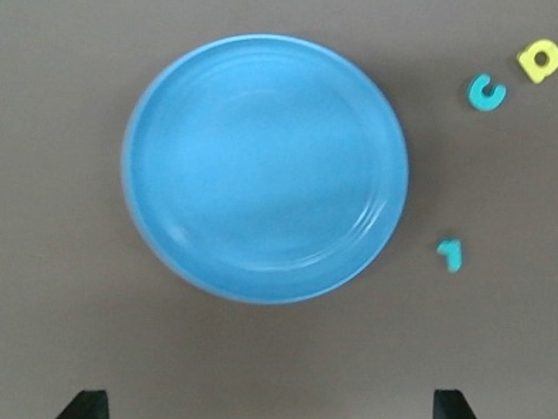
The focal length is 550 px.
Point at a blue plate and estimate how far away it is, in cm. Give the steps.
Position in the image: (264, 167)
Opposite edges: (166, 70), (363, 267)
Size in pixels = √((363 - 166)² + (267 - 70)²) = 279 px
True size ≈ 19.6 cm
Depth = focal length · true size / size in pixels = 550 · 19.6 / 279 = 38.6 cm
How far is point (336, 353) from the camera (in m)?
0.461
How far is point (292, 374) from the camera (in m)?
0.468
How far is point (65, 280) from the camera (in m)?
0.437
